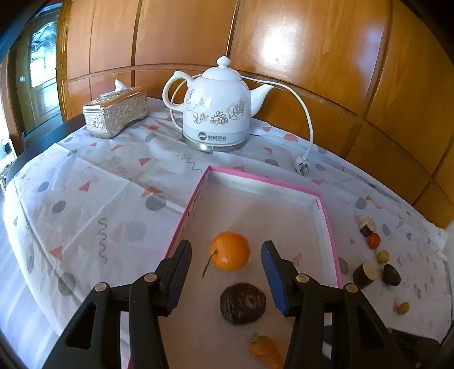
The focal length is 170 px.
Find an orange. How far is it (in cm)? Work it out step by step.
Pixel: (229, 249)
Endpoints: (210, 251), (249, 251)
Span in the image = 249 - 210 = 39 px
Real span: about 3.9 cm
Distance from the camera = focal length * real span / span in the image = 170 * 3.9 / 39 = 17.0 cm
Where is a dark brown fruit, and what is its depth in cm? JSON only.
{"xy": [243, 303], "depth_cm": 13.2}
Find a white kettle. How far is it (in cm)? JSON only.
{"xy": [218, 106], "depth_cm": 29.1}
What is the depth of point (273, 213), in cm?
24.7
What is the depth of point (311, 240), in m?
0.220
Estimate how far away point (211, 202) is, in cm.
24.5
